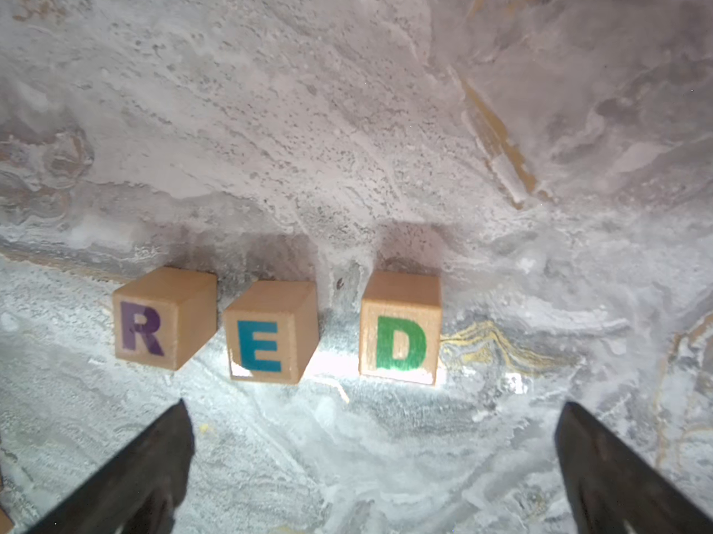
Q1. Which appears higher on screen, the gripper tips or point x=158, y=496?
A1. the gripper tips

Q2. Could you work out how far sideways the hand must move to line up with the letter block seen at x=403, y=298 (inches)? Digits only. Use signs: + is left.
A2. -0.5

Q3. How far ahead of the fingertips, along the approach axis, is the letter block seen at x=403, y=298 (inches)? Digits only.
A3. 1.9

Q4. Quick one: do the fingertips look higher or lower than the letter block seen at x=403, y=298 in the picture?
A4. lower

